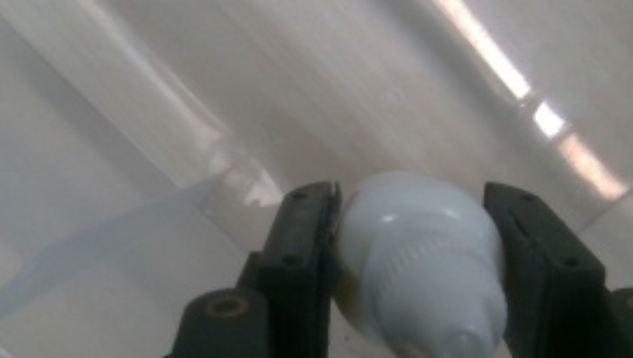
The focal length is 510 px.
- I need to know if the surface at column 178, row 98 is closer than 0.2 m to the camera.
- Yes
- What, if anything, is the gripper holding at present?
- The gripper is holding a small, pale, rounded object with a ribbed section, which resembles a white bottle.
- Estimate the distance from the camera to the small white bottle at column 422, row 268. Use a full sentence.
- The small white bottle at column 422, row 268 appears at a camera distance of 0.07 m.
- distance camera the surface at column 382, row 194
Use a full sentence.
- In camera coordinates, the surface at column 382, row 194 has a depth of 0.09 m.
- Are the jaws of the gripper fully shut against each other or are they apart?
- The jaws of the gripper are apart.
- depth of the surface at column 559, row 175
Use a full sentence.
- The surface at column 559, row 175 is at a depth of 0.16 m.
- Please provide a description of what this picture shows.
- The picture shows a black two-jaw gripper grasping a pale, bottle-like object with a ribbed section above smooth, greyish surfaces with bright reflections, with a translucent sheet-like edge visible at the left.
